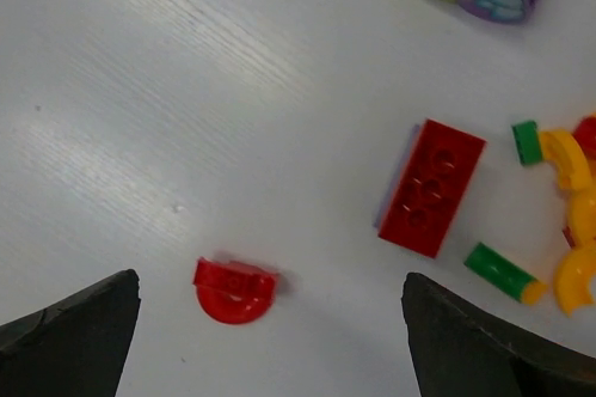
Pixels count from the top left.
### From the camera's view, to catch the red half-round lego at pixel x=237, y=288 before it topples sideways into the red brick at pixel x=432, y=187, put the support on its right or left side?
Right.

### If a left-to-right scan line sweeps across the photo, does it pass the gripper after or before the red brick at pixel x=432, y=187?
Before.

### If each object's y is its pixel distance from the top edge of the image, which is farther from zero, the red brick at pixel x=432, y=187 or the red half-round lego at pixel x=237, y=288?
The red half-round lego.

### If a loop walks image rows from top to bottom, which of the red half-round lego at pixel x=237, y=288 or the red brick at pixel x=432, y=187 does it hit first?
The red brick.

